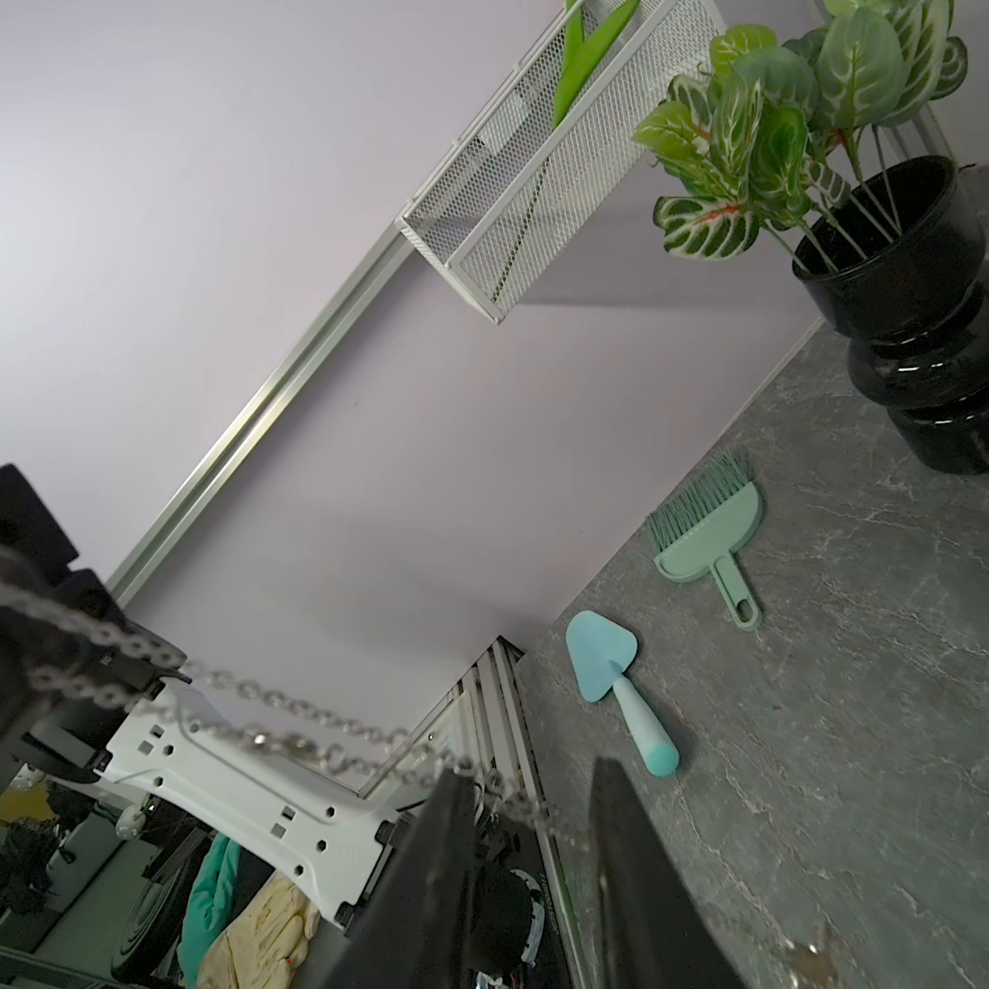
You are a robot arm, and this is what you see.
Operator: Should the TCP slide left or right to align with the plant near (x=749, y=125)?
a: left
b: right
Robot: b
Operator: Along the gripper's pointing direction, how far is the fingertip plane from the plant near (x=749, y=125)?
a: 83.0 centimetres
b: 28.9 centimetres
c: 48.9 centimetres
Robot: b
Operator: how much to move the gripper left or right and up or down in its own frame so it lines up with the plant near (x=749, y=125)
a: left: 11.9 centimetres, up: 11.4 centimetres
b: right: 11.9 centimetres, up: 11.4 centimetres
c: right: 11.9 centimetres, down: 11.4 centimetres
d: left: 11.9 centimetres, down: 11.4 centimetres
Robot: b
